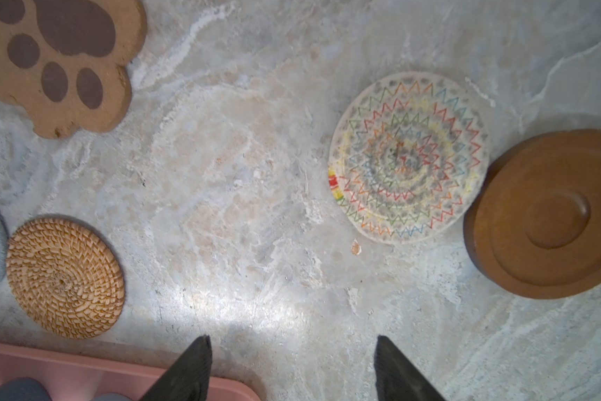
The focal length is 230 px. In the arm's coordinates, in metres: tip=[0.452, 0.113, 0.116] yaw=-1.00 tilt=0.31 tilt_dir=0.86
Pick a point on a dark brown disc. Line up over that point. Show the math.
Dark brown disc: pixel (548, 220)
Going straight down, the gripper lands at: (295, 261)
Error right in the image ≈ 0.177 m
Error up in the image ≈ 0.036 m
Image right, in the arm's axes = (cos(yaw), sin(yaw)) = (cos(-1.00), sin(-1.00)) = (0.540, -0.841)
Image up, in the arm's axes = (-sin(yaw), cos(yaw)) = (0.841, 0.540)
Move = error right × image right + error up × image up = 0.177 × (0.540, -0.841) + 0.036 × (0.841, 0.540) = (0.126, -0.129) m
Goal = tip + move = (0.452, 0.113) + (0.126, -0.129) = (0.578, -0.016) m
Length of the move = √(0.126² + (-0.129)²) = 0.180 m
Lined up already (within 0.02 m)? 0.180 ≥ 0.02, so no
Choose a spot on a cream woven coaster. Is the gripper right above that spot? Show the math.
Cream woven coaster: pixel (63, 269)
Going straight down, the gripper lands at: (295, 261)
Error right in the image ≈ -0.200 m
Error up in the image ≈ -0.010 m
Image right, in the arm's axes = (cos(yaw), sin(yaw)) = (cos(-1.00), sin(-1.00)) = (0.540, -0.841)
Image up, in the arm's axes = (-sin(yaw), cos(yaw)) = (0.841, 0.540)
Move = error right × image right + error up × image up = -0.200 × (0.540, -0.841) + (-0.010) × (0.841, 0.540) = (-0.116, 0.163) m
Goal = tip + move = (0.452, 0.113) + (-0.116, 0.163) = (0.336, 0.276) m
Length of the move = √((-0.116)² + 0.163²) = 0.200 m
Lined up (within 0.02 m)? 0.200 ≥ 0.02, so no
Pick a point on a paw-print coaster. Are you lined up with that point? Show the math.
Paw-print coaster: pixel (65, 39)
Going straight down, the gripper lands at: (295, 261)
Error right in the image ≈ -0.157 m
Error up in the image ≈ 0.151 m
Image right, in the arm's axes = (cos(yaw), sin(yaw)) = (cos(-1.00), sin(-1.00)) = (0.540, -0.841)
Image up, in the arm's axes = (-sin(yaw), cos(yaw)) = (0.841, 0.540)
Move = error right × image right + error up × image up = -0.157 × (0.540, -0.841) + 0.151 × (0.841, 0.540) = (0.042, 0.214) m
Goal = tip + move = (0.452, 0.113) + (0.042, 0.214) = (0.494, 0.327) m
Length of the move = √(0.042² + 0.214²) = 0.218 m
Lined up (within 0.02 m)? 0.218 ≥ 0.02, so no
